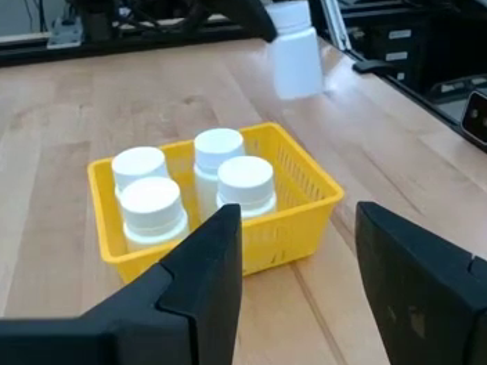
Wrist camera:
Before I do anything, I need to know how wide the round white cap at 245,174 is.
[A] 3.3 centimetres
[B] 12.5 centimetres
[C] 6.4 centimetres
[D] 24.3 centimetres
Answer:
[A] 3.3 centimetres
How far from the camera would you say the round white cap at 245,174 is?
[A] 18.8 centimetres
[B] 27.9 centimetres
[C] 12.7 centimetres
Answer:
[B] 27.9 centimetres
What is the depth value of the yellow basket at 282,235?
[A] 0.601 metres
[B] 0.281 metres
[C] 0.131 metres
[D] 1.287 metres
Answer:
[B] 0.281 metres
